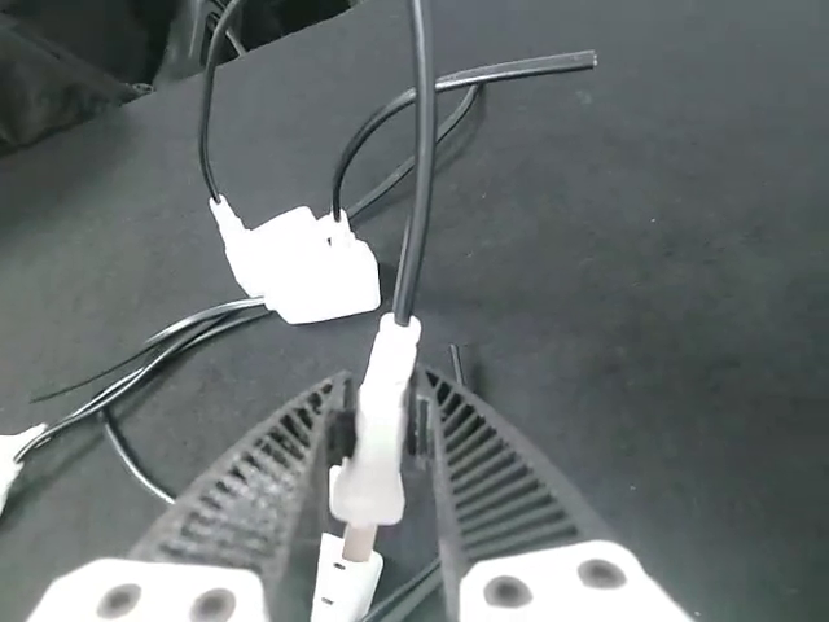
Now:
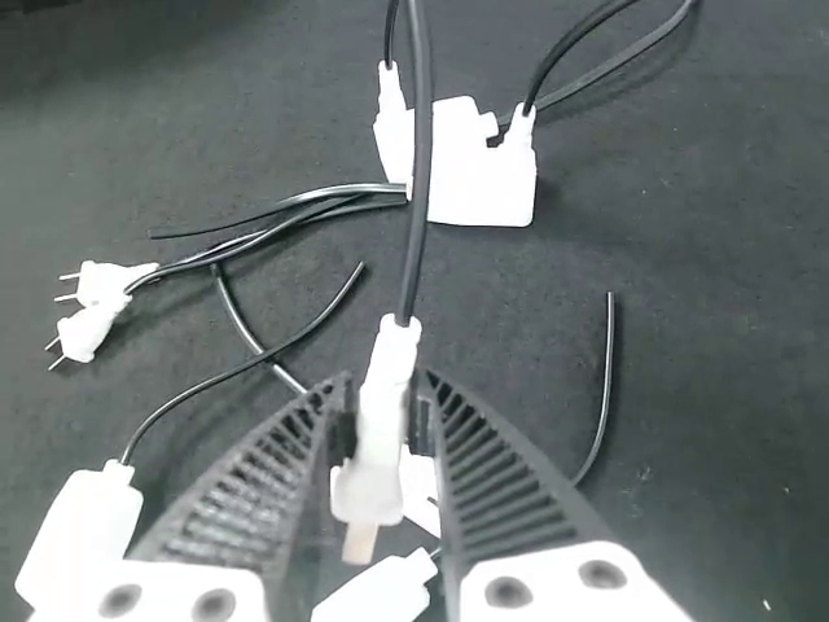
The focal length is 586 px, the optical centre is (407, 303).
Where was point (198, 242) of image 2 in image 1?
[83, 394]
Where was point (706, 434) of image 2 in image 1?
[559, 456]
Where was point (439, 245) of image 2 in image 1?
[306, 343]
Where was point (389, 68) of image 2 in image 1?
[218, 202]
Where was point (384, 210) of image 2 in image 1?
[251, 323]
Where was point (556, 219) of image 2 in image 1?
hidden
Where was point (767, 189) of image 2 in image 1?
[565, 232]
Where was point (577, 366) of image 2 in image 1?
hidden
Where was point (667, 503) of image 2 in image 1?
hidden
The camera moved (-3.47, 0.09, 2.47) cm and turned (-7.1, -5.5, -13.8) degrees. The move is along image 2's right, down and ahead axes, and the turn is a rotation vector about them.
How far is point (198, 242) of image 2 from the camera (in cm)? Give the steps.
Same point in image 1: (83, 394)
Lens distortion: small
Without the rotation = (83, 394) rotated by (7.1, 5.5, 13.8) degrees = (150, 250)
Parallax in x = 150 - 198 = -48 px
Pixels from centre = 150 - 407 = -257 px
Depth = (focal length * move right - pixels from centre * move ahead) / parallax = (586 * (-3.47) - (-257) * 2.47) / (-48) = (-2033.42 - (-634.79)) / (-48) = -1398.63 / (-48) = 29.1 cm
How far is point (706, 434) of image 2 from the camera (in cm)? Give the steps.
Same point in image 1: (559, 456)
Lens distortion: small
Without the rotation = (559, 456) rotated by (7.1, 5.5, 13.8) degrees = (582, 422)
Parallax in x = 582 - 706 = -124 px
Pixels from centre = 582 - 407 = 175 px
Depth = (focal length * move right - pixels from centre * move ahead) / parallax = (586 * (-3.47) - 175 * 2.47) / (-124) = (-2033.42 - 432.25) / (-124) = -2465.67 / (-124) = 19.9 cm
